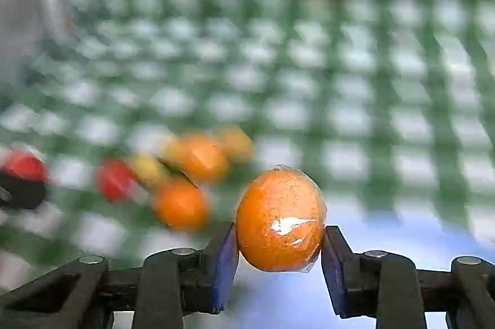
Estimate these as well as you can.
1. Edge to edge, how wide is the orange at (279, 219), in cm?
3.0 cm.
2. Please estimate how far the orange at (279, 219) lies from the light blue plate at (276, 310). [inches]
5.8 in.
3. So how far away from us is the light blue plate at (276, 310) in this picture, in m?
0.257 m.
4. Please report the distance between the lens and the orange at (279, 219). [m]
0.138 m.
